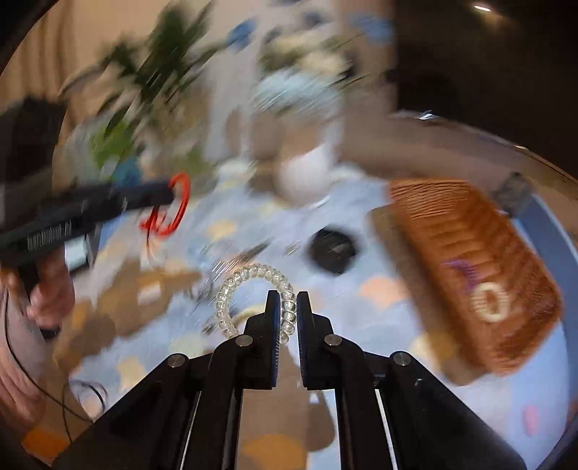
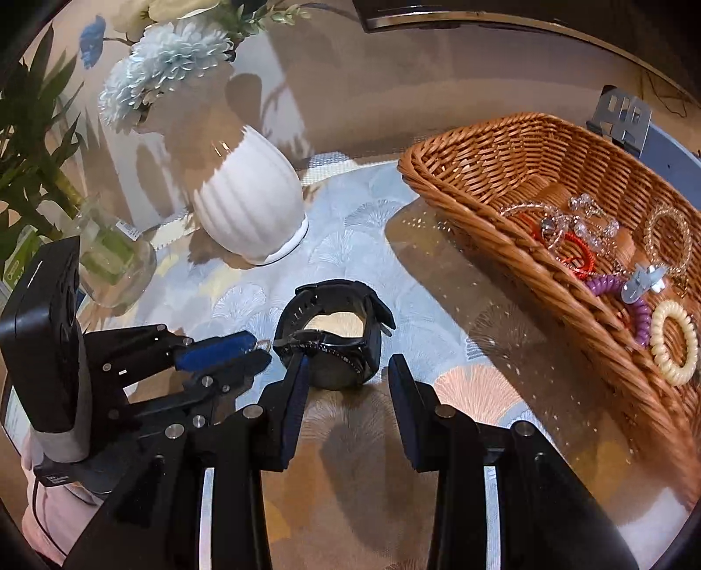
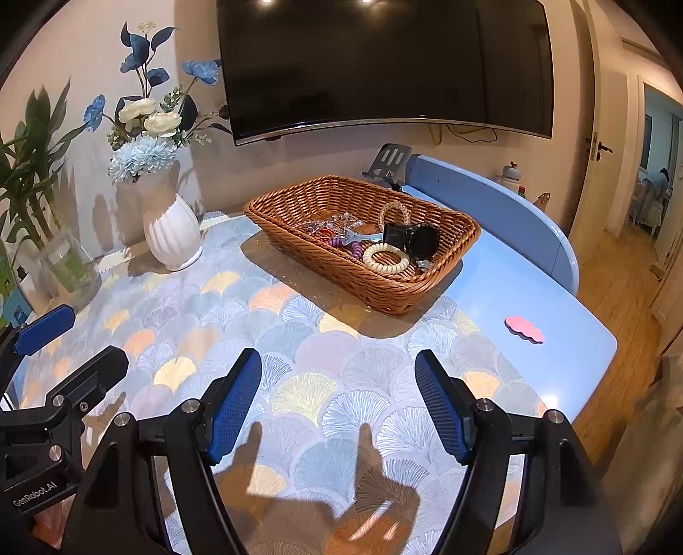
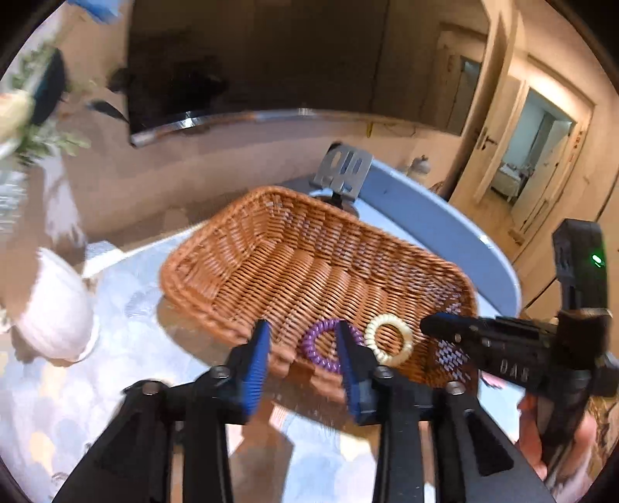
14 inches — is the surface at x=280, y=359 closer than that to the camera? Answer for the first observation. Yep.
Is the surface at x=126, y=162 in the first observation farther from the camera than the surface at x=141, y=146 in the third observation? Yep.
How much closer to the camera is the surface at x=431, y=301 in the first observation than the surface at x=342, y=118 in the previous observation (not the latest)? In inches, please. 6.4 inches.
